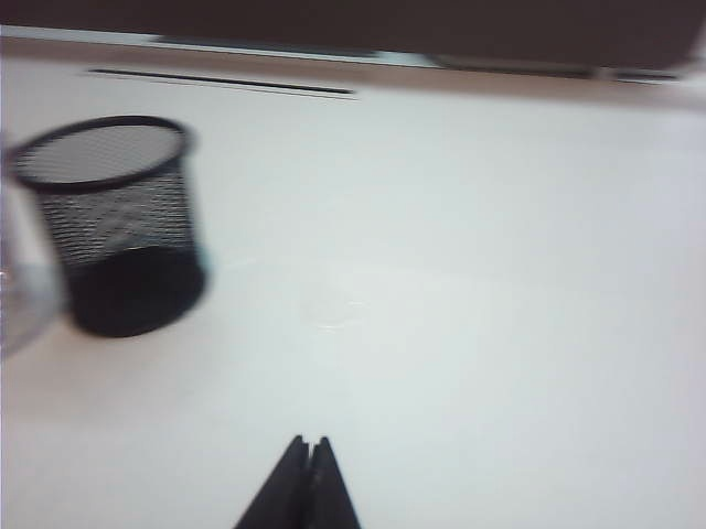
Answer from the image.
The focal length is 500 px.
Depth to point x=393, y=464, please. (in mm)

227 millimeters

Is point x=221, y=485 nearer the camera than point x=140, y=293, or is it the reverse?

point x=221, y=485

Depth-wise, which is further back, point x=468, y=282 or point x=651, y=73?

point x=651, y=73

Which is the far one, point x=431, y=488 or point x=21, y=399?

point x=21, y=399

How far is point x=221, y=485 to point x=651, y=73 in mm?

746 millimeters

